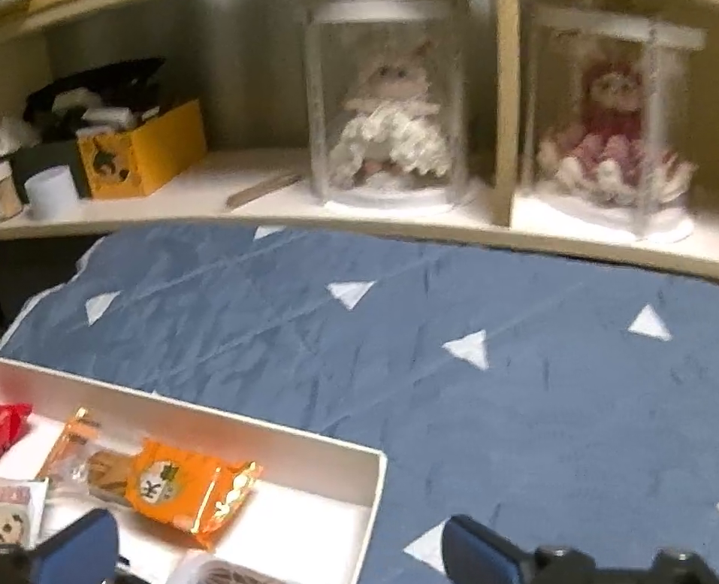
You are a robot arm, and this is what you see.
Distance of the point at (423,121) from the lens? 52.8 centimeters
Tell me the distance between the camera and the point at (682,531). 27.2 centimeters
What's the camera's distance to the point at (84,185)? 65.7 centimeters
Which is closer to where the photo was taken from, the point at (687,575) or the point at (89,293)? the point at (687,575)
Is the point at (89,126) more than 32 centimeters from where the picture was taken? yes
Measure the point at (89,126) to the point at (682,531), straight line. 72.4 centimeters
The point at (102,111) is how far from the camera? 61.3 centimeters
